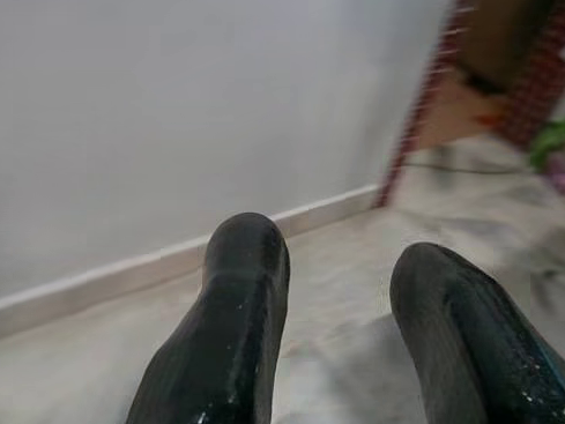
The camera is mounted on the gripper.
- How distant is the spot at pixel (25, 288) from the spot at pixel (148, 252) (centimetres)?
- I'd say 23.0 centimetres.
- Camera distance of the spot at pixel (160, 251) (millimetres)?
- I'd estimate 1023 millimetres.
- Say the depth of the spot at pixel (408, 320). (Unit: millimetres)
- The spot at pixel (408, 320) sits about 94 millimetres away.
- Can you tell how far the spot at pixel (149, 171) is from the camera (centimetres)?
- That's 88.5 centimetres.
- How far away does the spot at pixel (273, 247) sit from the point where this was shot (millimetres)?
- Looks like 91 millimetres.
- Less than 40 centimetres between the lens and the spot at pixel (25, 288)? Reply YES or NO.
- NO.
